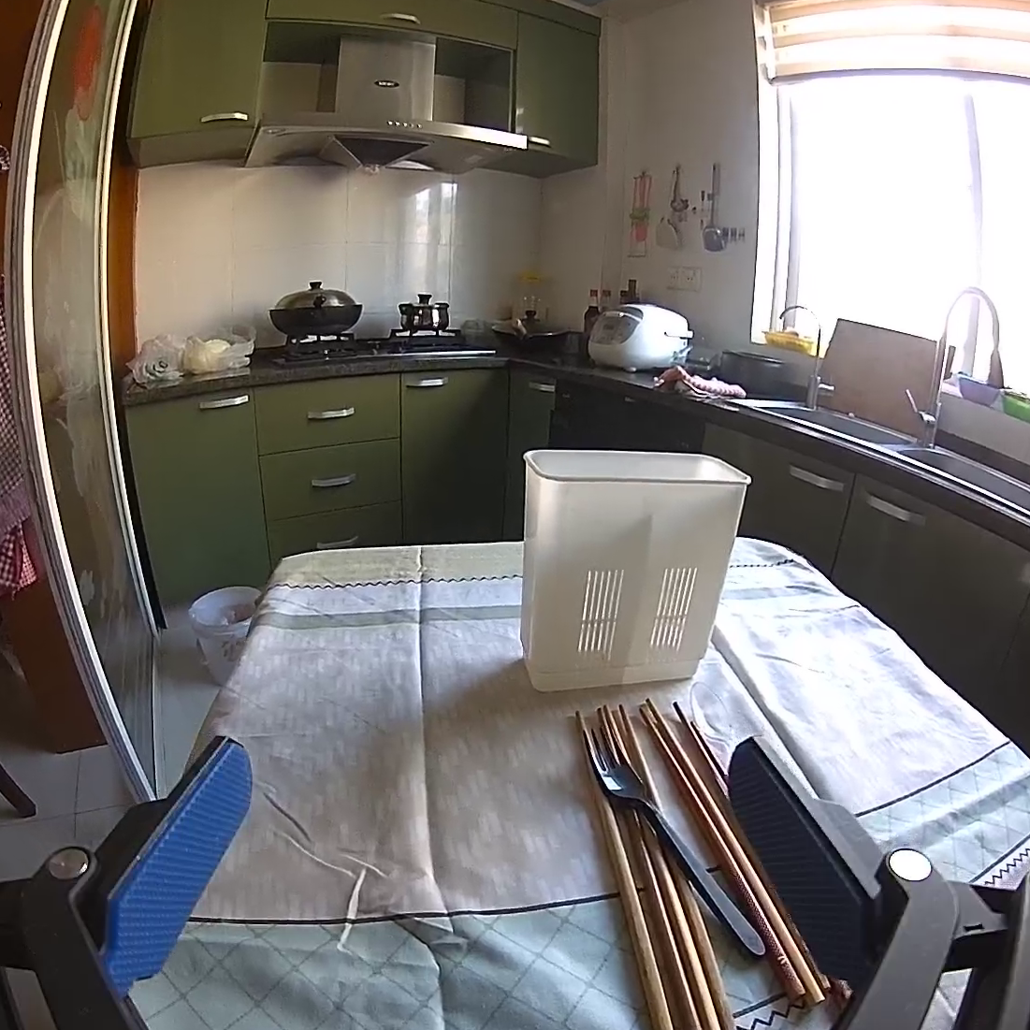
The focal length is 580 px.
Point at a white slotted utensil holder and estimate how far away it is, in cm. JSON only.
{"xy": [633, 579], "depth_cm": 36.4}
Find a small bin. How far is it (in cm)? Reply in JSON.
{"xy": [222, 621], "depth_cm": 154.6}
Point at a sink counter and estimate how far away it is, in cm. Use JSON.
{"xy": [961, 448], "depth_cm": 105.3}
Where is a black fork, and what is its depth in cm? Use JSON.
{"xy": [657, 827], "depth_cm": 28.2}
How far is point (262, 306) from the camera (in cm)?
187.6
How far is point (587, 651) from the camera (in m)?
0.387
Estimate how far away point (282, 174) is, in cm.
167.9
